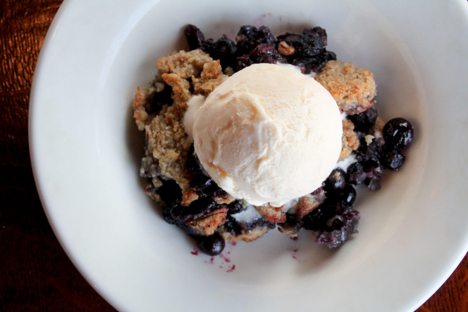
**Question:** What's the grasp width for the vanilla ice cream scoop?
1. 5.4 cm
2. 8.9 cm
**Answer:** 1. 5.4 cm

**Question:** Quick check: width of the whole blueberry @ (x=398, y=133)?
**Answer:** 1.3 cm

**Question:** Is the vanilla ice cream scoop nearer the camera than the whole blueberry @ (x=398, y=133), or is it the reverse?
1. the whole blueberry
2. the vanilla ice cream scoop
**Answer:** 2. the vanilla ice cream scoop

